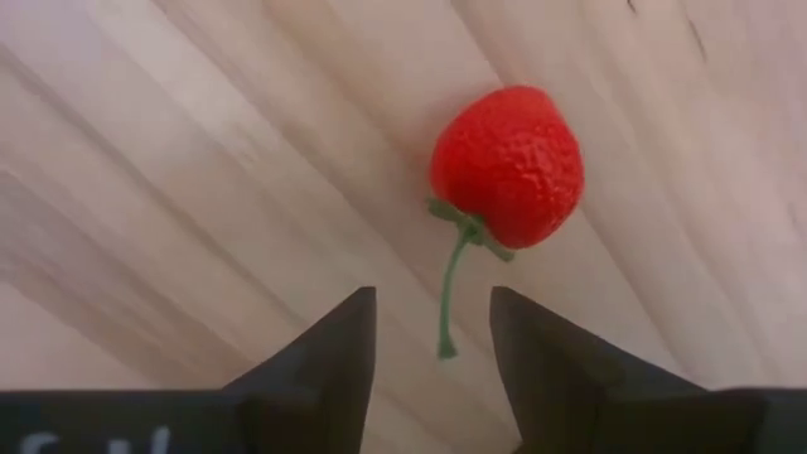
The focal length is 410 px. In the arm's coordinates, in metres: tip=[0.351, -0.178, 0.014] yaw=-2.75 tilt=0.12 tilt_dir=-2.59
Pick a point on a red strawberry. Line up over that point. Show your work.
Red strawberry: pixel (506, 159)
Where the gripper would land: (424, 261)
Offset right in the image ≈ 0.015 m
Offset up in the image ≈ 0.037 m
Image right, in the arm's axes = (cos(yaw), sin(yaw)) = (cos(-2.75), sin(-2.75)) = (-0.924, -0.382)
Image up, in the arm's axes = (-sin(yaw), cos(yaw)) = (0.382, -0.924)
Move = offset right · image right + offset up · image up = 0.015 · (-0.924, -0.382) + 0.037 · (0.382, -0.924) = (0.000, -0.040) m
New position = tip + move = (0.351, -0.178) + (0.000, -0.040) = (0.351, -0.218) m
Length of the move = √(0.000² + (-0.040)²) = 0.040 m
Lined up already (within 0.02 m)? 0.040 ≥ 0.02, so no
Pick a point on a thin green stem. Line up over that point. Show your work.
Thin green stem: pixel (447, 351)
Where the gripper would land: (424, 261)
Offset right in the image ≈ 0.009 m
Offset up in the image ≈ -0.035 m
Image right, in the arm's axes = (cos(yaw), sin(yaw)) = (cos(-2.75), sin(-2.75)) = (-0.924, -0.382)
Image up, in the arm's axes = (-sin(yaw), cos(yaw)) = (0.382, -0.924)
Move = offset right · image right + offset up · image up = 0.009 · (-0.924, -0.382) + (-0.035) · (0.382, -0.924) = (-0.022, 0.029) m
New position = tip + move = (0.351, -0.178) + (-0.022, 0.029) = (0.329, -0.149) m
Length of the move = √((-0.022)² + 0.029²) = 0.036 m
Lined up already (within 0.02 m)? 0.036 ≥ 0.02, so no
